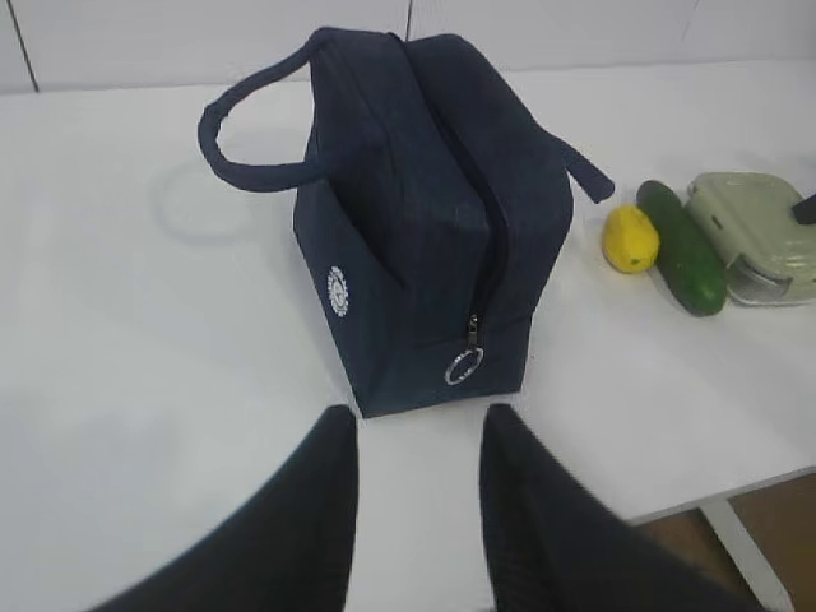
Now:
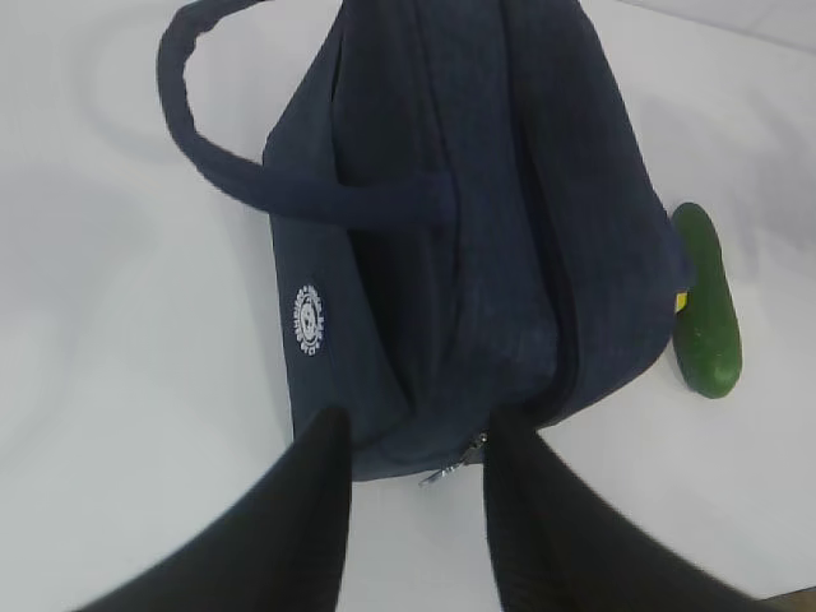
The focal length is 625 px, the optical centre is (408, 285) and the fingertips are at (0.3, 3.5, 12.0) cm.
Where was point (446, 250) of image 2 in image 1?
[386, 159]
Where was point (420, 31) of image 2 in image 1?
[346, 62]
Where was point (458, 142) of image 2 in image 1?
[381, 106]
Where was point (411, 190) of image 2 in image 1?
[355, 133]
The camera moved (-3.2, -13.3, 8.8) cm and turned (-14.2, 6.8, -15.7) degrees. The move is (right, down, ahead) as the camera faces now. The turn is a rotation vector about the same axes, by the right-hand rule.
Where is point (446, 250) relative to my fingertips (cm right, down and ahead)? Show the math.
Match in image 1: (386, 159)
Lens distortion: small
Without the rotation = (386, 159) rotated by (14.2, -6.8, 15.7) degrees = (368, -27)
Shift in y = -27 − 250 = -277 px
Pixels from centre = -27 − 285 = -312 px
Depth = (focal length × move down − pixels from centre × move ahead) / shift = (625 × (-13.3) − (-312) × 8.8) / (-277) = (-8312.5 − (-2745.6)) / (-277) = -5566.9 / (-277) = 20.1 cm
Right of the camera = (x − centre x) × depth / focal length = (446 − 408) × 20.1 / 625 = 1.2 cm
Down from the camera = (y − centre y) × depth / focal length = (250 − 285) × 20.1 / 625 = -1.1 cm
From the fingertips = (right, down, depth) − fingertips = (1.2, -1.1, 20.1) − (0.3, 3.5, 12.0) = (0.9, -4.6, 8.1) cm
Is that point where the fingertips would close? no
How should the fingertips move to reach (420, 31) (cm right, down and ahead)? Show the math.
Match in image 1: (346, 62)
Lens distortion: small
Without the rotation = (346, 62) rotated by (14.2, -6.8, 15.7) degrees = (353, -159)
Shift in y = -159 − 31 = -190 px
Pixels from centre = -159 − 285 = -444 px
Depth = (focal length × move down − pixels from centre × move ahead) / shift = (625 × (-13.3) − (-444) × 8.8) / (-190) = (-8312.5 − (-3907.2)) / (-190) = -4405.3 / (-190) = 23.2 cm
Right of the camera = (x − centre x) × depth / focal length = (420 − 408) × 23.2 / 625 = 0.4 cm
Down from the camera = (y − centre y) × depth / focal length = (31 − 285) × 23.2 / 625 = -9.4 cm
From the fingertips = (right, down, depth) − fingertips = (0.4, -9.4, 23.2) − (0.3, 3.5, 12.0) = (0.1, -12.9, 11.2) cm
Is that point where the fingertips would close? no
